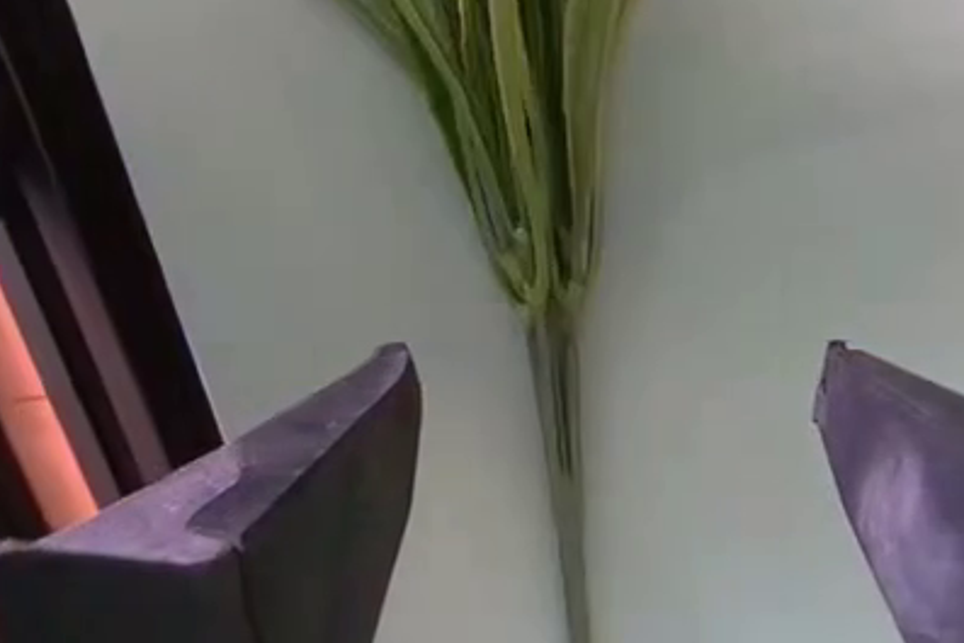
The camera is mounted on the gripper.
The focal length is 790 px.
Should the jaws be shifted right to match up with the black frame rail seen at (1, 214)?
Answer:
Nope
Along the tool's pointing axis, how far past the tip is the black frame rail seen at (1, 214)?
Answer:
Around 3.8 centimetres
